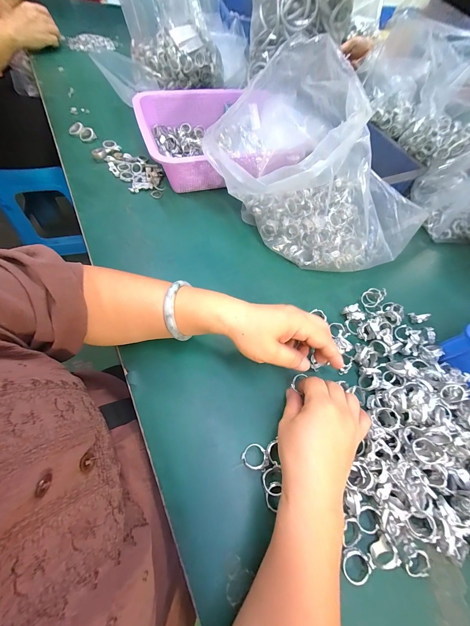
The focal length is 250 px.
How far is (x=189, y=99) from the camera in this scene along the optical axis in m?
0.480

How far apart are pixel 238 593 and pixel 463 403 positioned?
317 mm

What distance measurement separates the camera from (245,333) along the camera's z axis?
0.800 feet

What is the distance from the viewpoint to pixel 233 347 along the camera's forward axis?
330 mm

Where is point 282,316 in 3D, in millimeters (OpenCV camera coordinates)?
(47, 4, 246)

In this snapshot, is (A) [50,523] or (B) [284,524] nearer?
(A) [50,523]

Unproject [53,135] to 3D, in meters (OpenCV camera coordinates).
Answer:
(-0.351, -0.344, 0.481)

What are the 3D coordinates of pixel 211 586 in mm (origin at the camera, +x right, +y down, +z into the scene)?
(-21, 249, 226)

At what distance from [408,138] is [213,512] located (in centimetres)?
68.2

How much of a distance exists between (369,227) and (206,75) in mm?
528

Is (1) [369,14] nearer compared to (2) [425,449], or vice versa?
(2) [425,449]

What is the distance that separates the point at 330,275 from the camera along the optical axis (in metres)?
0.414

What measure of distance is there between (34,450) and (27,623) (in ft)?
0.266

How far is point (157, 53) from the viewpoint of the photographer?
1.740 feet

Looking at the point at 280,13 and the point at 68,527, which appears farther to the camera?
the point at 280,13

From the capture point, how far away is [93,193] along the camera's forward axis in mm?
439

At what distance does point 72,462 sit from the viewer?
0.175 metres

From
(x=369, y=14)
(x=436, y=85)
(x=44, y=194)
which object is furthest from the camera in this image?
(x=44, y=194)

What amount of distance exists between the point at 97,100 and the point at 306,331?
726 mm

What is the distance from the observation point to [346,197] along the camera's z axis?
0.410m

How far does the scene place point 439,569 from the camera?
0.816ft

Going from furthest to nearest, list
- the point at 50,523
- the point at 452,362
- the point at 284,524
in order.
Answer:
the point at 452,362
the point at 284,524
the point at 50,523

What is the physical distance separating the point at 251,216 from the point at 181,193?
0.136 metres
